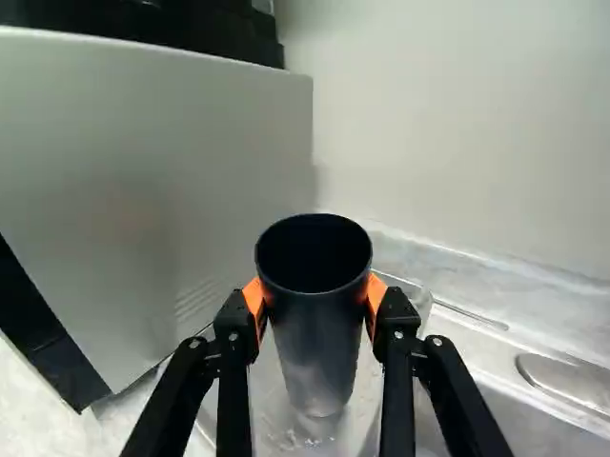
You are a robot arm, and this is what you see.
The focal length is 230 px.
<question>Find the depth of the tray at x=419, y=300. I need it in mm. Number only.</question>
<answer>361</answer>
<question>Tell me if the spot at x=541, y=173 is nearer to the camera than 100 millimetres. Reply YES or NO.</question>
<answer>NO</answer>
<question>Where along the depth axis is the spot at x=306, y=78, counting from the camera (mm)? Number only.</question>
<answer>319</answer>
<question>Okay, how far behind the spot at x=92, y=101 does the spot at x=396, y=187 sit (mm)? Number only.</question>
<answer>242</answer>
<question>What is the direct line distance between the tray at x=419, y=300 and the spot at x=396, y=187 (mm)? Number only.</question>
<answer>192</answer>
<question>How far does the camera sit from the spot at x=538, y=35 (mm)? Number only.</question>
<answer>238</answer>
